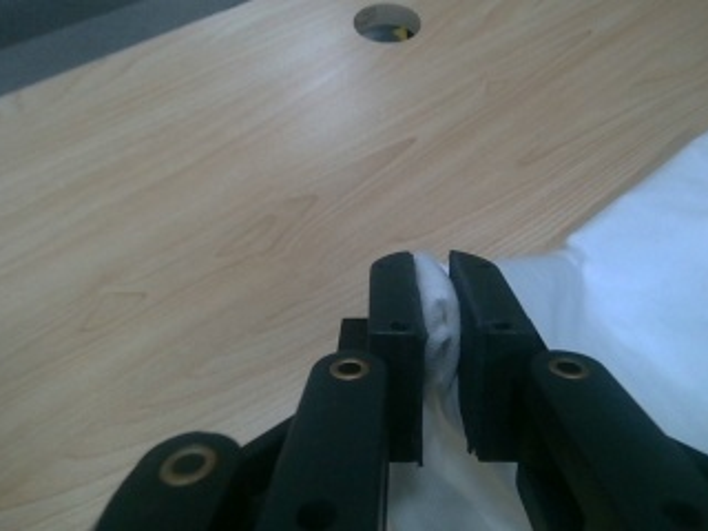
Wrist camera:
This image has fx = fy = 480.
Which is closer to where the photo was taken from, the surface at (419, 71) or the surface at (569, 259)?
A: the surface at (419, 71)
B: the surface at (569, 259)
B
Measure the surface at (419, 71) to the surface at (596, 306), straight line.
A: 0.190 m
B: 0.300 m
A
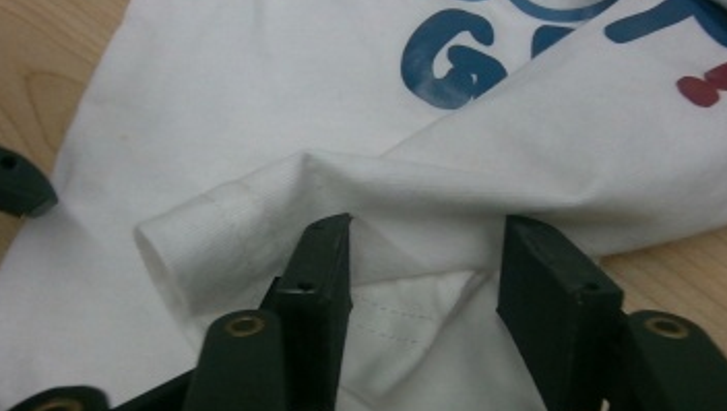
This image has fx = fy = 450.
Which is closer to where the photo was taken from, the surface at (118, 40) or the surface at (482, 407)?
A: the surface at (482, 407)
B: the surface at (118, 40)
A
Measure the surface at (118, 40) to the surface at (620, 211), straight line.
A: 0.221 m
B: 0.154 m
C: 0.318 m
B
